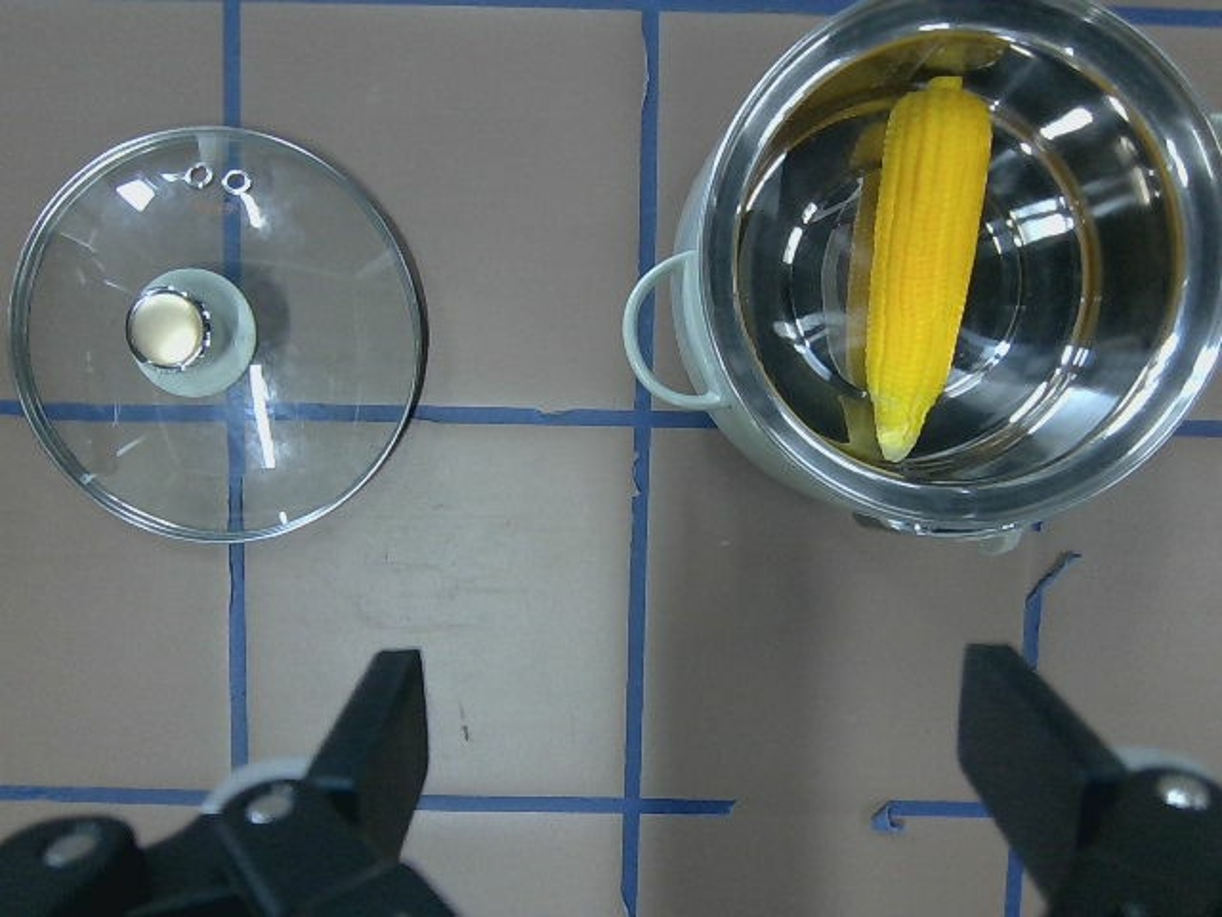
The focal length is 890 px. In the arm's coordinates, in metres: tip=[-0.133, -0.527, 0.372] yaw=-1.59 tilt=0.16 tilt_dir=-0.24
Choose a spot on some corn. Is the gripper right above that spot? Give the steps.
Corn: pixel (940, 134)
Spot straight below the gripper: (640, 487)
Offset right in the picture ≈ 0.143 m
Offset up in the picture ≈ 0.175 m
Picture right, in the arm's axes = (cos(yaw), sin(yaw)) = (cos(-1.59), sin(-1.59)) = (-0.019, -1.000)
Picture up, in the arm's axes = (-sin(yaw), cos(yaw)) = (1.000, -0.019)
Move = offset right × picture right + offset up × picture up = 0.143 × (-0.019, -1.000) + 0.175 × (1.000, -0.019) = (0.172, -0.146) m
Target = tip + move = (-0.133, -0.527) + (0.172, -0.146) = (0.039, -0.673) m
Length of the move = √(0.172² + (-0.146)²) = 0.226 m
Lined up (within 0.02 m)? 0.226 ≥ 0.02, so no
